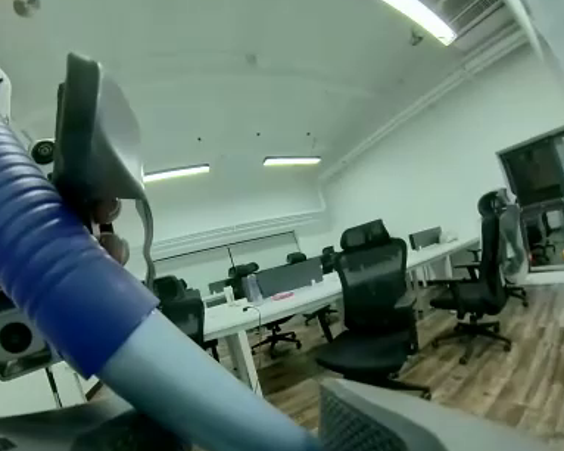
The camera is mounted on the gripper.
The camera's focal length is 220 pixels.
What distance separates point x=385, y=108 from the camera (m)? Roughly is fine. 4.44 m
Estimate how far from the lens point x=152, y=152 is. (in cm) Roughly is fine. 411 cm
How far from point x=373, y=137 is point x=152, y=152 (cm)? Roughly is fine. 456 cm
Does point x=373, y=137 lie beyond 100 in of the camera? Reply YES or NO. YES
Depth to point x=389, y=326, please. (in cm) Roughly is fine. 150 cm
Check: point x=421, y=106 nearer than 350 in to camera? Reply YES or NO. YES
